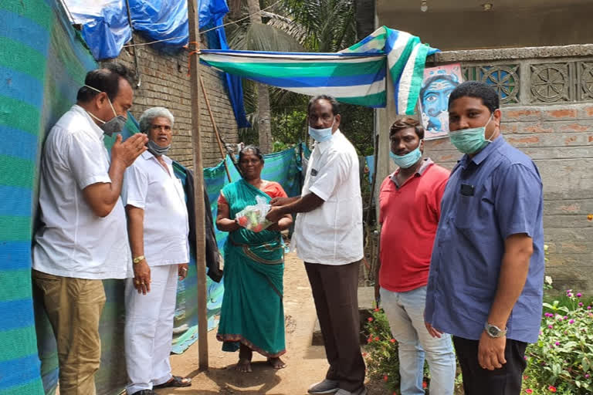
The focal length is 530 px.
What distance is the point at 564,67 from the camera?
462cm

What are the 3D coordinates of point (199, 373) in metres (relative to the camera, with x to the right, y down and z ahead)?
(-0.75, 1.36, 4.14)

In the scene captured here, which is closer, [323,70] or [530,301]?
[530,301]

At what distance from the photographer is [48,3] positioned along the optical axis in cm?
222

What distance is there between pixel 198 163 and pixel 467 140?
8.17ft

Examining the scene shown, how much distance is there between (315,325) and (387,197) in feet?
7.04

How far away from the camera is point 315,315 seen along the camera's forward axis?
232 inches

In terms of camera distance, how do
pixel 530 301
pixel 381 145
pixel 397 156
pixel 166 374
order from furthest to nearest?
pixel 381 145, pixel 166 374, pixel 397 156, pixel 530 301

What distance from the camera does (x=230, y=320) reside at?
13.6 feet

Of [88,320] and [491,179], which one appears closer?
[491,179]

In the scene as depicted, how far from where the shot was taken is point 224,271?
431cm

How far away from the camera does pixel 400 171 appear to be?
321cm

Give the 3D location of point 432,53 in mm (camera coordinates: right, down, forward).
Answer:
(1172, -1245, 4617)

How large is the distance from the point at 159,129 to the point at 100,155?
1138 mm

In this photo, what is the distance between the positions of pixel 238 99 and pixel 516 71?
7158 mm

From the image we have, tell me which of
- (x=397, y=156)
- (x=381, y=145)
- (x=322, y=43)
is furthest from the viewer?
(x=322, y=43)

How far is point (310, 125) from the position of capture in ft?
11.7

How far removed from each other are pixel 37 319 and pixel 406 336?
1.97 meters

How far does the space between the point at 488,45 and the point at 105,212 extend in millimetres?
7521

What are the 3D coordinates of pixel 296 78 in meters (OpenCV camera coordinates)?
(0.00, -1.09, 4.89)

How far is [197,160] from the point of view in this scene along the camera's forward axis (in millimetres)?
4113

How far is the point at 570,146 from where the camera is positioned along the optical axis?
4.65m

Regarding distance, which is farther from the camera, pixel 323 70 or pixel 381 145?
pixel 381 145
